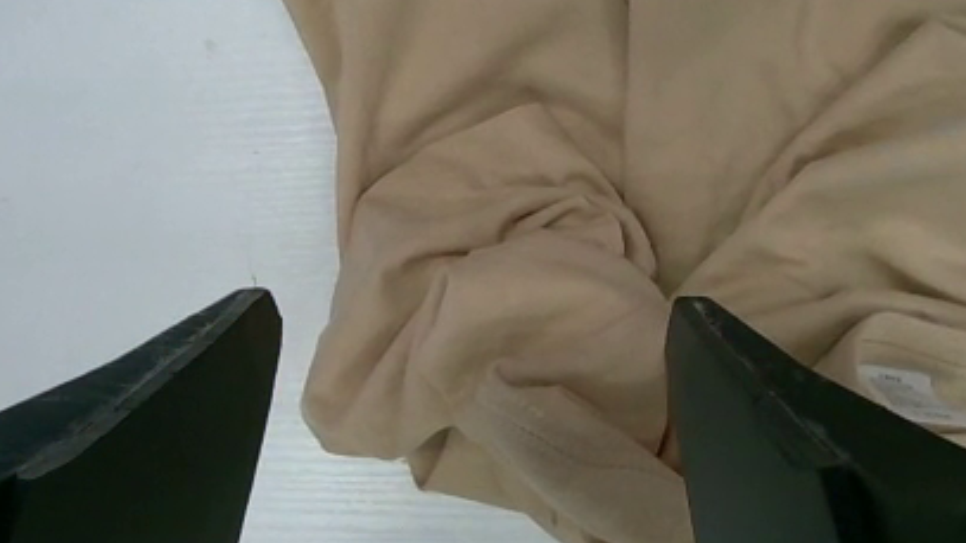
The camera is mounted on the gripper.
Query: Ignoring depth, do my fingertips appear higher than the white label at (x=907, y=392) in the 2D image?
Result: yes
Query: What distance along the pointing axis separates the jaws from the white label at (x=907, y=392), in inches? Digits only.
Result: 2.4
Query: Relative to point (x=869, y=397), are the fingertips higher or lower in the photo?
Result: higher
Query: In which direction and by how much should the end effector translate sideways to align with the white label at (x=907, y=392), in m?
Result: 0.135 to the right
